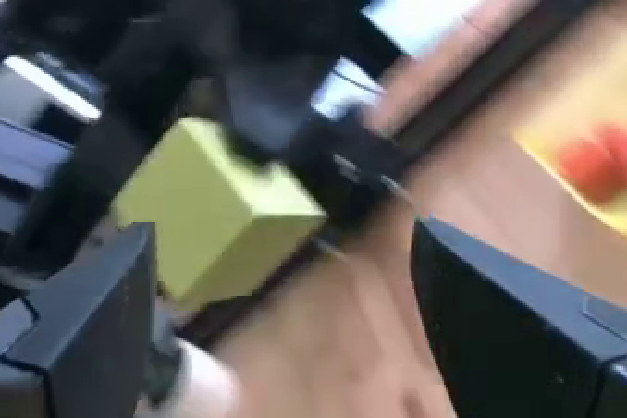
Prompt: Which way is the green block at column 232, row 211 from the gripper, left or right? Format: JSON
Response: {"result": "left"}

Prompt: Project the fingertip-to-green block at column 232, row 211 vector onto the approach axis: how long is it, in mm? A rough figure will do. Format: JSON
Response: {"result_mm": 19}

